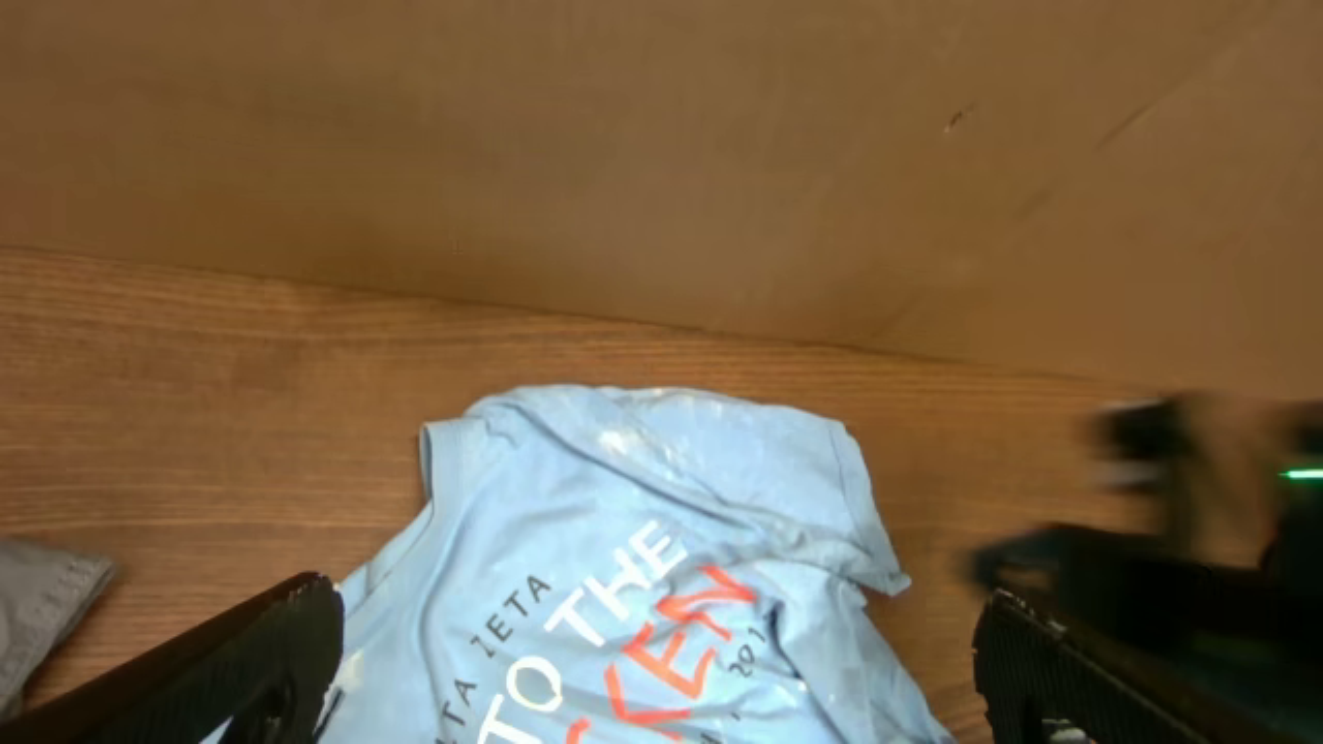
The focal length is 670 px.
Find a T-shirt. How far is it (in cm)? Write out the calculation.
Pixel: (608, 598)
Edges: (366, 565), (898, 565)
Size in pixels = 898 - 366 = 532 px
Real size ≈ 35.4 cm
Depth = focal length × real size / size in pixels = 670 × 35.4 / 532 = 44.6 cm
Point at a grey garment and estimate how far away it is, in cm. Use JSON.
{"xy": [52, 579], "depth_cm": 27.9}
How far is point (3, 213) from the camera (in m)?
0.374
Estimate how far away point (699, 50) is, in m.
0.301
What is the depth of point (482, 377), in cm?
45.8
